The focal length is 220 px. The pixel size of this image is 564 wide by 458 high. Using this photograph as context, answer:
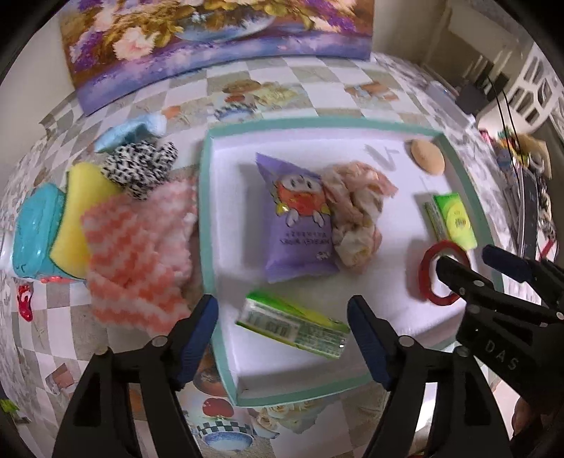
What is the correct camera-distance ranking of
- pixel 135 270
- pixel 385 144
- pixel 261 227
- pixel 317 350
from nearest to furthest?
pixel 317 350 → pixel 135 270 → pixel 261 227 → pixel 385 144

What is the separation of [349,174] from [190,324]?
6.29 inches

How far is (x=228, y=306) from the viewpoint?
0.517 feet

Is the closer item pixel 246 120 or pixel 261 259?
pixel 261 259

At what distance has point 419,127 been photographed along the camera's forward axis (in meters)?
0.200

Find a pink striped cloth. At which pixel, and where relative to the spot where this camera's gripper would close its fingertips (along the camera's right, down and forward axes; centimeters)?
[138,254], offset (-11.0, -2.6, 1.0)

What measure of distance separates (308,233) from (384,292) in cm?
8.4

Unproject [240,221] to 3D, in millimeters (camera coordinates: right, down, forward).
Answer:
(-34, -17, 179)

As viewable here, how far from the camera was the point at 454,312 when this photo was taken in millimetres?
160

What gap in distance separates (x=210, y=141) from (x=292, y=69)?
0.697 ft

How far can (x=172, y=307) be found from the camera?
0.141 m

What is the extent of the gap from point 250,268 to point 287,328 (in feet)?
0.222

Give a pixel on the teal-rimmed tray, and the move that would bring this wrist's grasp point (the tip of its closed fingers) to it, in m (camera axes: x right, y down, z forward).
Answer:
(208, 218), offset (-0.054, -0.052, 0.026)

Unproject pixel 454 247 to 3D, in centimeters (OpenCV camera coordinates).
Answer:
(15.2, 0.5, 14.5)

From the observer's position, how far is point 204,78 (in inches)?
9.95

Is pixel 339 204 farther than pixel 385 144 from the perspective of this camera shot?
No

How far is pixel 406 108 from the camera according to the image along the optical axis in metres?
0.251

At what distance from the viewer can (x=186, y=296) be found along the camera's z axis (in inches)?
6.33

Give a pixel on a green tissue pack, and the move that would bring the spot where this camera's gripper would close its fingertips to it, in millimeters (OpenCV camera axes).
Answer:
[293,326], offset (7, 11, -19)

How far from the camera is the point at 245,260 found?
6.65 inches
